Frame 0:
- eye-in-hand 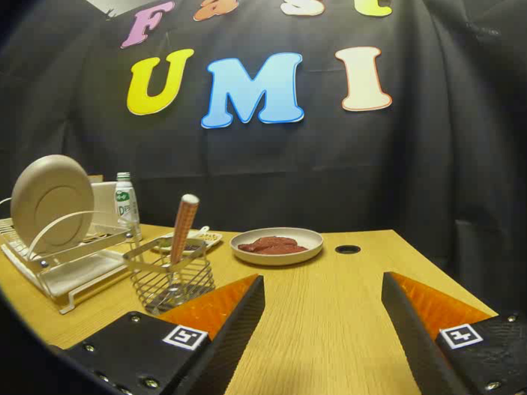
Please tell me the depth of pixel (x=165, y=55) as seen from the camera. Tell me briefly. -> It's roughly 80.8 centimeters from the lens.
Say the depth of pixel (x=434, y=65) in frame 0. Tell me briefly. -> 57.5 centimeters or so.
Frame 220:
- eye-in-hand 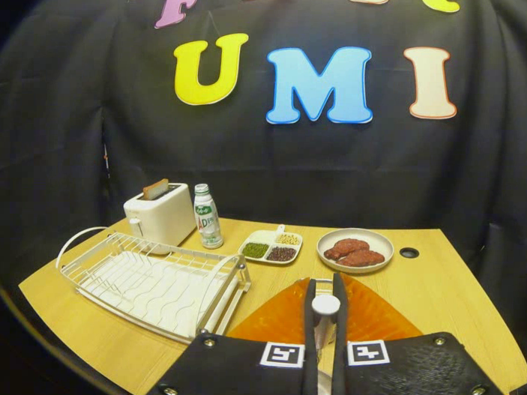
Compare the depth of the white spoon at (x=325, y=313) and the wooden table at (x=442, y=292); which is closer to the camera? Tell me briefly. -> The white spoon, I think.
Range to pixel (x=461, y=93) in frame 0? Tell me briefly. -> 52.3 centimeters or so.
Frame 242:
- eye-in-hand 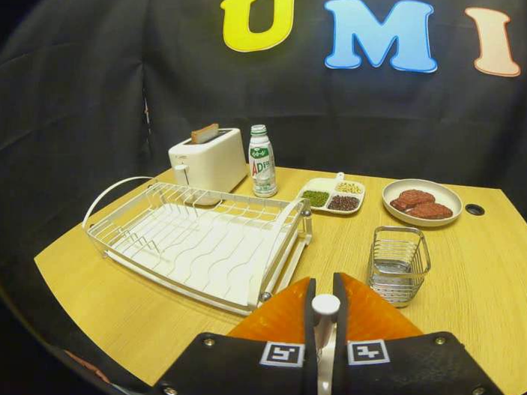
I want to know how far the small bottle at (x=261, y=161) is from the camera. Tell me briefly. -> The camera is 58.6 centimeters from the small bottle at (x=261, y=161).
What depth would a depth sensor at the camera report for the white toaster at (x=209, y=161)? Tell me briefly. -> It's about 56.5 centimeters away.
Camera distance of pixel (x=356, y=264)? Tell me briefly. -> Looks like 37.1 centimeters.
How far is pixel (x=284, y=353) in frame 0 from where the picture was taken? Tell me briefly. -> The depth is 17.8 centimeters.
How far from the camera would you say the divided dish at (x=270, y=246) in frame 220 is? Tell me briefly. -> About 65.4 centimeters.
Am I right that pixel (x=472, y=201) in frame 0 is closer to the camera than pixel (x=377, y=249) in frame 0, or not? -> no
